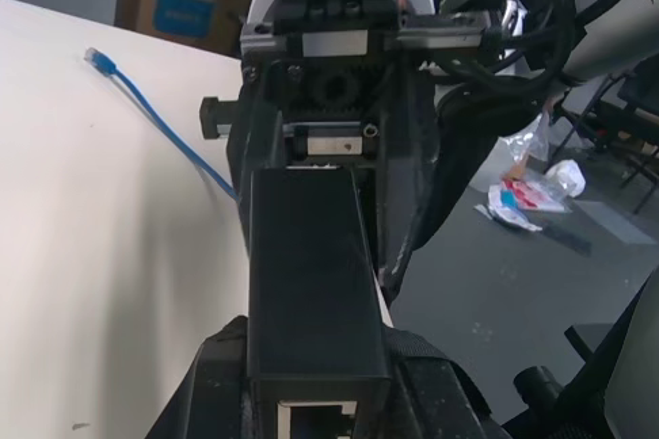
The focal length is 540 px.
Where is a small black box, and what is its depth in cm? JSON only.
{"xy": [319, 371], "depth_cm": 7.0}
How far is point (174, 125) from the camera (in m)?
0.417
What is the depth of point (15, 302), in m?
0.245
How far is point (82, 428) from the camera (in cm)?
20.9
